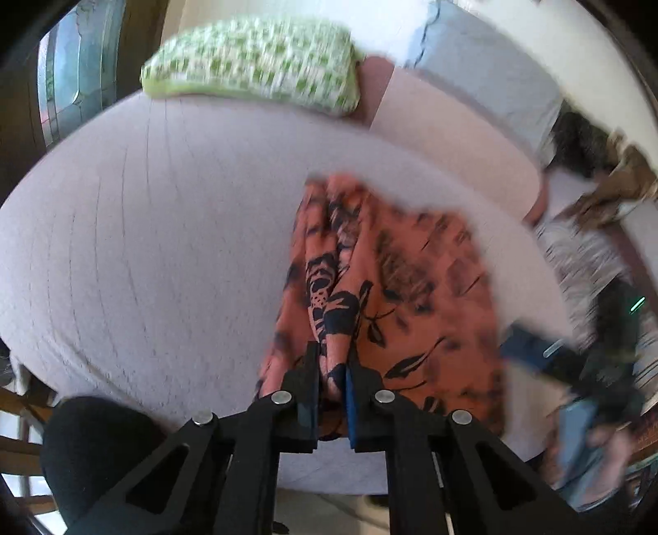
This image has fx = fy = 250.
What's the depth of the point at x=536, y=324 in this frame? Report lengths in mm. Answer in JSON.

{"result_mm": 373}

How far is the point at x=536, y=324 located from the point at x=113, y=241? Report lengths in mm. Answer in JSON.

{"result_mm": 674}

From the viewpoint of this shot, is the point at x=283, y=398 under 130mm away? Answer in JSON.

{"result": true}

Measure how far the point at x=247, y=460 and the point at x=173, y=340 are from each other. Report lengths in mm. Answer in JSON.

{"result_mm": 155}

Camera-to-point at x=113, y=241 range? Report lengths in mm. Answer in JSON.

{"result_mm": 187}

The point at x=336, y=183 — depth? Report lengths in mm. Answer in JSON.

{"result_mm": 266}

